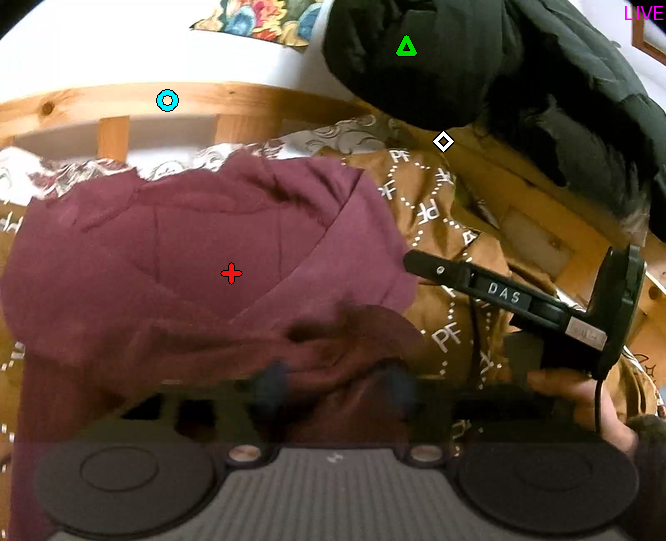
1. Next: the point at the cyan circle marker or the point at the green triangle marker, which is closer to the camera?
the point at the green triangle marker
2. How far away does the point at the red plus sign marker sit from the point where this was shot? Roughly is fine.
10 inches
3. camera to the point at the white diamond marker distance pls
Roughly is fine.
21 inches
